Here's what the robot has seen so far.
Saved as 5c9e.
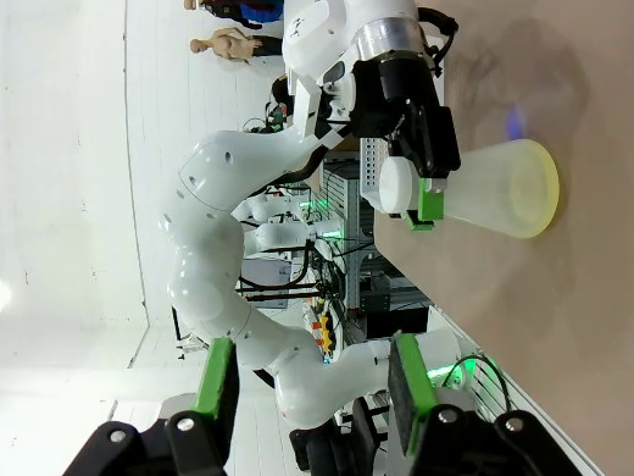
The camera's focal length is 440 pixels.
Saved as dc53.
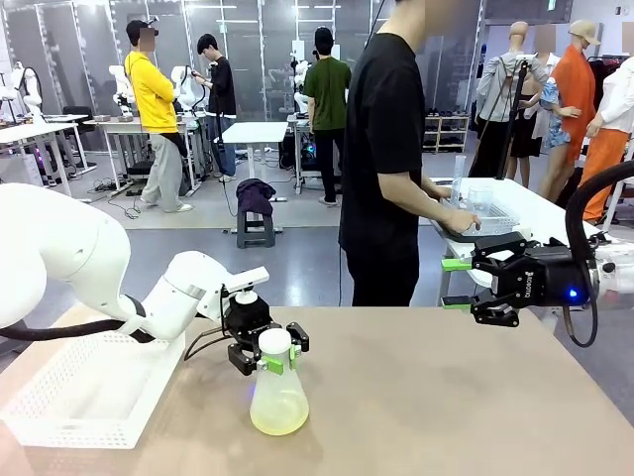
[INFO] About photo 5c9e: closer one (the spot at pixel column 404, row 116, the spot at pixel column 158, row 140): the spot at pixel column 404, row 116
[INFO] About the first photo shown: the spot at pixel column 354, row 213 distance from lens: 1.9 meters
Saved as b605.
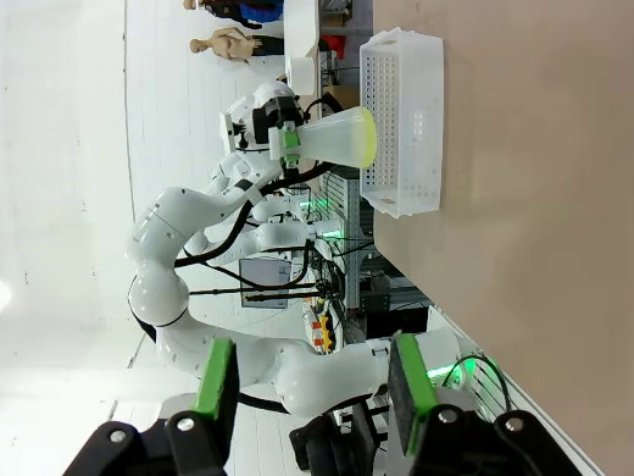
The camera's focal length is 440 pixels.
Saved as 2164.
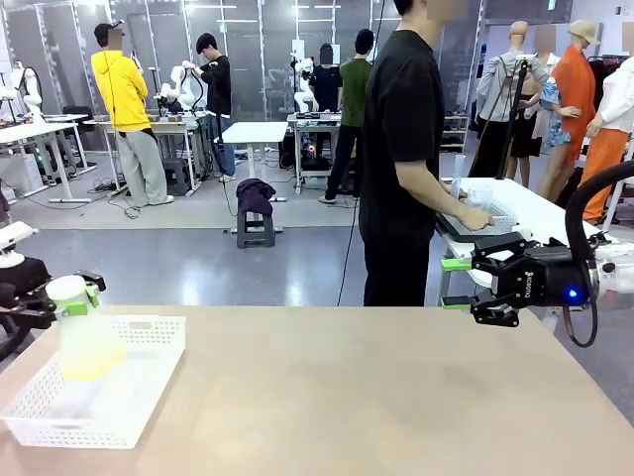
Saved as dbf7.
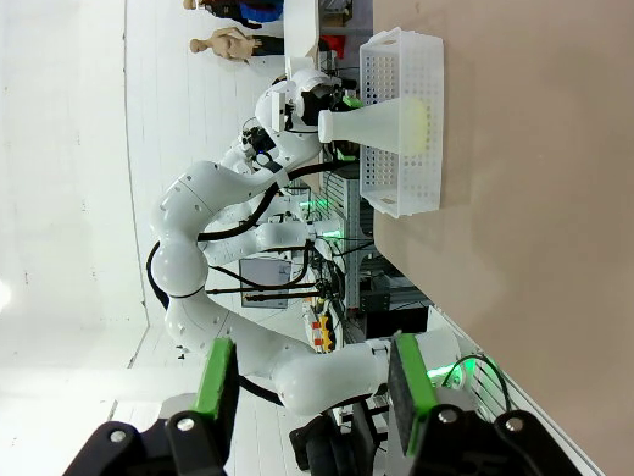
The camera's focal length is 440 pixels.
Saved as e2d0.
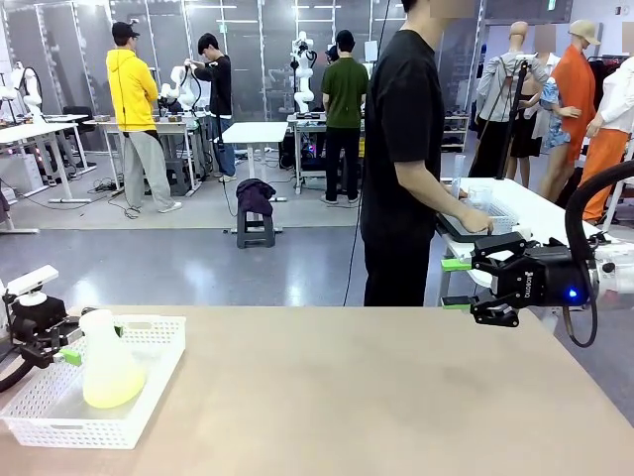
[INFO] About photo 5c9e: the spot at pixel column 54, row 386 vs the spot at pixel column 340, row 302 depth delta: 1.0 meters
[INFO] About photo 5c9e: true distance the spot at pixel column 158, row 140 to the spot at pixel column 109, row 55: 1.0 meters
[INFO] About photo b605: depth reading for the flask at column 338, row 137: 0.7 meters
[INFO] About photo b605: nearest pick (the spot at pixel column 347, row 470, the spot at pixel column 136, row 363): the spot at pixel column 347, row 470
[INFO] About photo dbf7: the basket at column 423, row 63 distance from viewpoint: 0.6 meters
